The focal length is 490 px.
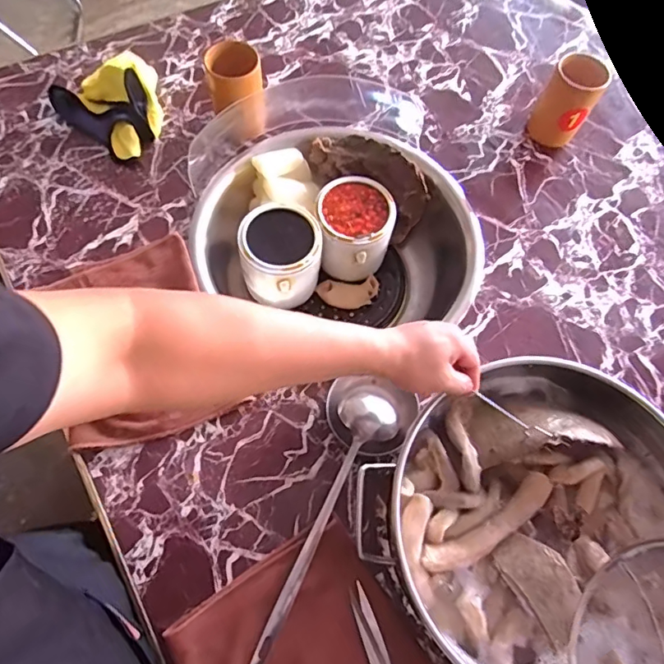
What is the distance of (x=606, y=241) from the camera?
0.799m

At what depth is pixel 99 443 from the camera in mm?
618

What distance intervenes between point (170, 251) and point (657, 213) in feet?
2.603

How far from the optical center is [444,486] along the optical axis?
58.1 centimetres

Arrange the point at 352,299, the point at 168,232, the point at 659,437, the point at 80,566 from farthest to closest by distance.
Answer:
the point at 352,299, the point at 168,232, the point at 659,437, the point at 80,566

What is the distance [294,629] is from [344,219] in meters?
0.556

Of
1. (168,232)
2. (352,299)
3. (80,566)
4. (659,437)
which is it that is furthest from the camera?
(352,299)

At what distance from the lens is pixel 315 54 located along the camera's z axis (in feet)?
3.100

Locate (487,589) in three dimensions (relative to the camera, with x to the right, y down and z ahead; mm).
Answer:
(170, 281, 540)

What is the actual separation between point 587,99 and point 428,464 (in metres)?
0.637

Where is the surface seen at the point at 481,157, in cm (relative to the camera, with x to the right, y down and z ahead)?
(26.0, -30.3, 85.8)

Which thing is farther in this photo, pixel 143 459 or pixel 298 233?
pixel 298 233

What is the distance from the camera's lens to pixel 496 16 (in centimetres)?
102.3

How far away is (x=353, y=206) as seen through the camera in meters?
0.782

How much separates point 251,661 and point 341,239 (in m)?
0.554

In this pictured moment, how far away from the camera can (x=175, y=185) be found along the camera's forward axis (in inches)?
31.63

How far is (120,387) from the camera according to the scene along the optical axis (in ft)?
1.078

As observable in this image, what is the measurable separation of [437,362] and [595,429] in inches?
9.31

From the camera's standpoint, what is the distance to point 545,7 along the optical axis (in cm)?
103.4

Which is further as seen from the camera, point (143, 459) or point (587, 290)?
point (587, 290)

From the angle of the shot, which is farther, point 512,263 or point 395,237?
point 395,237

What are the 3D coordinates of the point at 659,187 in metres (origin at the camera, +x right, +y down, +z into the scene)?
(0.563, -0.248, 0.850)

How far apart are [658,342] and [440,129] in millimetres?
496
